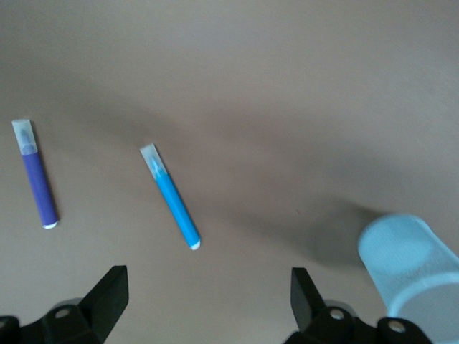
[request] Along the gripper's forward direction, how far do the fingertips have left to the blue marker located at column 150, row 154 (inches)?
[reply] 5.5 inches
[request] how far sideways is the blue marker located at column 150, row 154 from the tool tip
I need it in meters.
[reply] 0.073 meters left
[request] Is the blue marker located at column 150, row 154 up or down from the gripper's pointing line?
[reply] up
